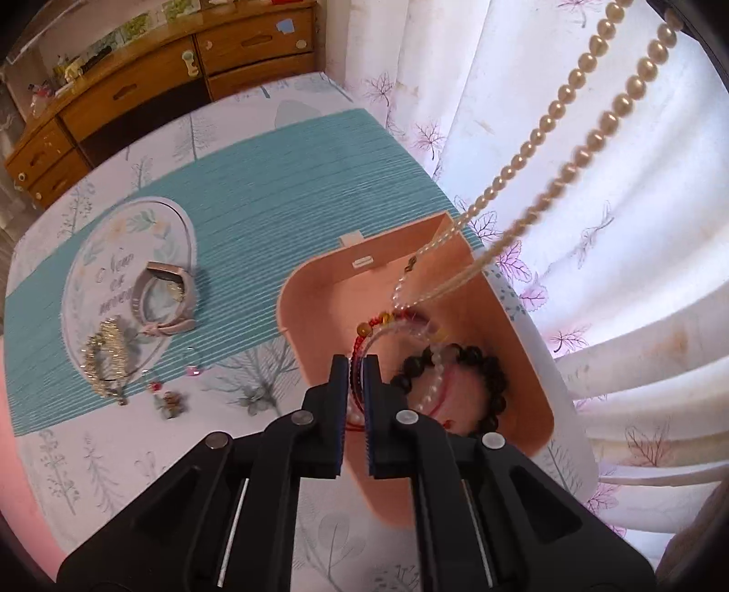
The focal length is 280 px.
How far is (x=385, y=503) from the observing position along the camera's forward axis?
0.12m

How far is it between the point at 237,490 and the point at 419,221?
174mm

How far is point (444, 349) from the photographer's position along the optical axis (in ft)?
0.60

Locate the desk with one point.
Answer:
(137, 82)

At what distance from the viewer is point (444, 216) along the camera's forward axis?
7.36 inches

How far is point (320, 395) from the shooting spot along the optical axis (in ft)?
0.30

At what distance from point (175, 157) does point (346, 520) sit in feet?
1.31

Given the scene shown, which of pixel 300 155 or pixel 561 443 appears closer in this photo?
pixel 561 443

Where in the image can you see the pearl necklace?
(591, 137)

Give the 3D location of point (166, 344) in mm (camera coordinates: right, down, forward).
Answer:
(-151, 46, 181)

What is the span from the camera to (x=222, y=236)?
0.22m

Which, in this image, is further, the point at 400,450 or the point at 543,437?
the point at 543,437

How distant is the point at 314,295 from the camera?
0.646 ft

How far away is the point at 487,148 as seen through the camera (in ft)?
0.90

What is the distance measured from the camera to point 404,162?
26.6 centimetres

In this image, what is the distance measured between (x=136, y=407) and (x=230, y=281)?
0.14 m

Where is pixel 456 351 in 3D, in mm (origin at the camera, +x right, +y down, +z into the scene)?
(69, 45, 183)

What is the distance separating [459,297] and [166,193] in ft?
1.00

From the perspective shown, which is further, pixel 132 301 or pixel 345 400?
pixel 132 301
